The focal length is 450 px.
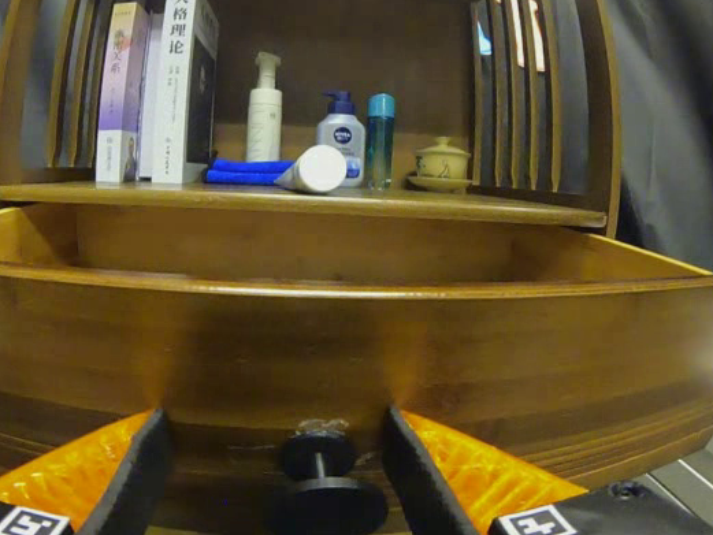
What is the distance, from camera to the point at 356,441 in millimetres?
155

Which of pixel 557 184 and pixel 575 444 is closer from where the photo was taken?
pixel 575 444

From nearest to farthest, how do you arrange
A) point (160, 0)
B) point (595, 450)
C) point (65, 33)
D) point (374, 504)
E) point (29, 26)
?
1. point (374, 504)
2. point (595, 450)
3. point (29, 26)
4. point (65, 33)
5. point (160, 0)

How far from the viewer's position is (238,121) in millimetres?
616

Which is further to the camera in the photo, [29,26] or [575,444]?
[29,26]

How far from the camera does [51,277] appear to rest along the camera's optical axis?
0.396 ft

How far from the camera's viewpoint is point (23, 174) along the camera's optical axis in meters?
0.318

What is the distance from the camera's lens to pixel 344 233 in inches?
17.30

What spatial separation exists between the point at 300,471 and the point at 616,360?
0.452 feet

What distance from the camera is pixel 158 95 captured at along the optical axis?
40.9 centimetres

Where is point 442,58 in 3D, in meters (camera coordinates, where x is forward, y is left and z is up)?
(0.638, -0.151, 0.377)

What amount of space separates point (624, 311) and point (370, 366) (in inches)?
4.25

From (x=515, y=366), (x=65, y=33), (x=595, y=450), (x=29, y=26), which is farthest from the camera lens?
(x=65, y=33)

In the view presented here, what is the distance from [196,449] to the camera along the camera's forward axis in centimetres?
14.6

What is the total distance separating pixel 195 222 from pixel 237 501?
0.325 m

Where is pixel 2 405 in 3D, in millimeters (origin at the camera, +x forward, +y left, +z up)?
(129, 137, -68)

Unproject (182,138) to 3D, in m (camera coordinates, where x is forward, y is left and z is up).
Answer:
(0.425, 0.179, 0.154)

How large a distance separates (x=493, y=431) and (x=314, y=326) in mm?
93

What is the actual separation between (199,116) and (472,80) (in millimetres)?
432

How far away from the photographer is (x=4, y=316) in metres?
0.120

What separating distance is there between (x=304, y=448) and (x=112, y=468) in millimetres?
65

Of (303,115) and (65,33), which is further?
(303,115)

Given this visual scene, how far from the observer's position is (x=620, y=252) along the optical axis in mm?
303
